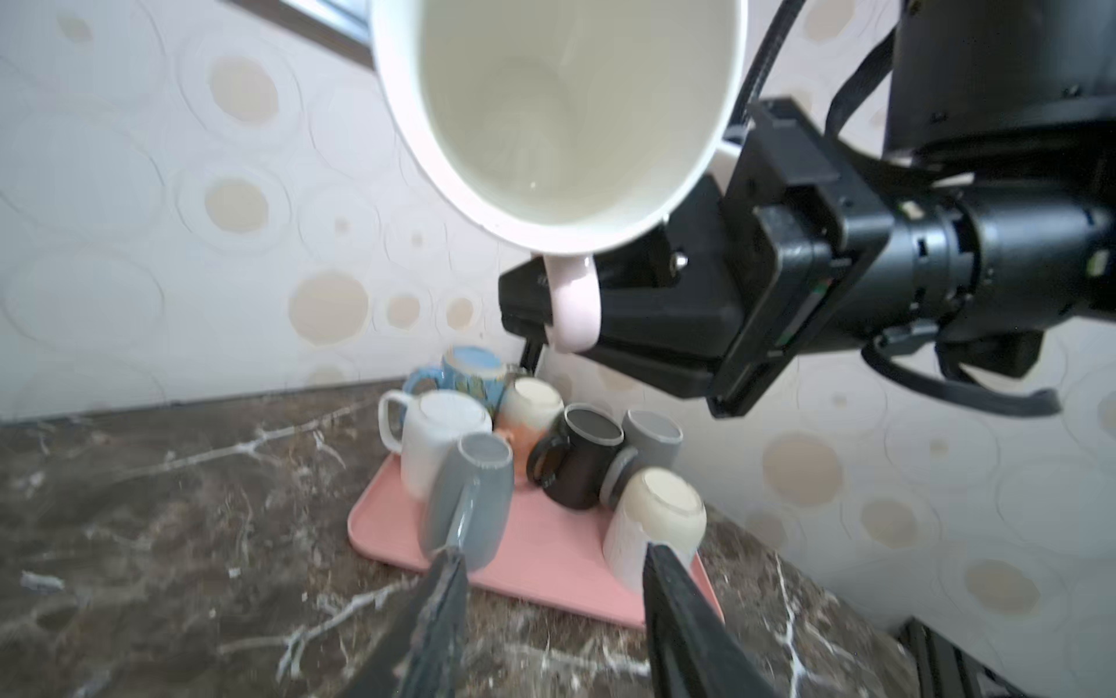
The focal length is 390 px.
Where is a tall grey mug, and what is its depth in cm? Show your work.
Pixel: (471, 495)
Opposite edges: (432, 487), (509, 510)
Size in the image = √((509 - 432)² + (510 - 487)²) = 80 px
Physical size ≈ 7.2 cm
Depth = focal length × physical size / size in the image = 390 × 7.2 / 80 = 35.1 cm
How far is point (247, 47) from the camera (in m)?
0.39
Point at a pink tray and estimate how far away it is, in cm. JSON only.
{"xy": [548, 568], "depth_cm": 39.4}
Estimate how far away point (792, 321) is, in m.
0.11
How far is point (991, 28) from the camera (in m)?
0.12
